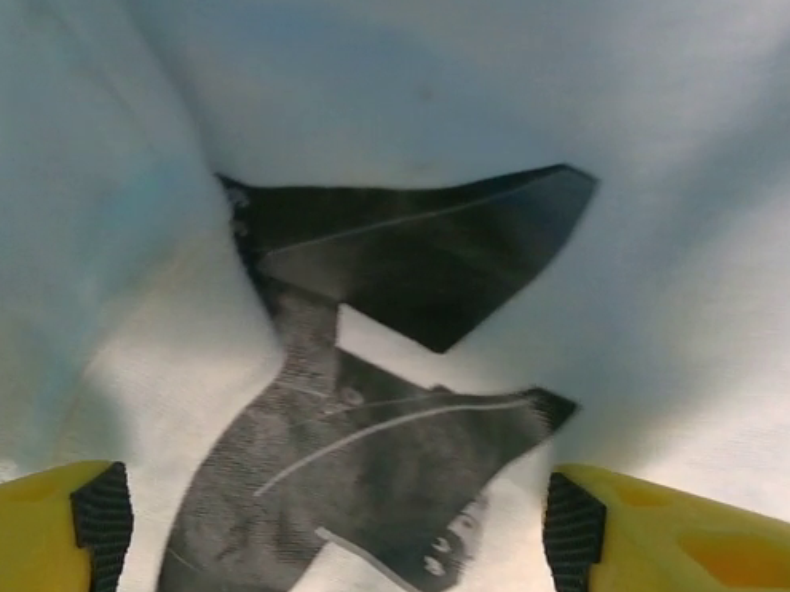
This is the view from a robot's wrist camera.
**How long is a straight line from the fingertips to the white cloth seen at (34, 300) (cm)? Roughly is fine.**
5 cm.

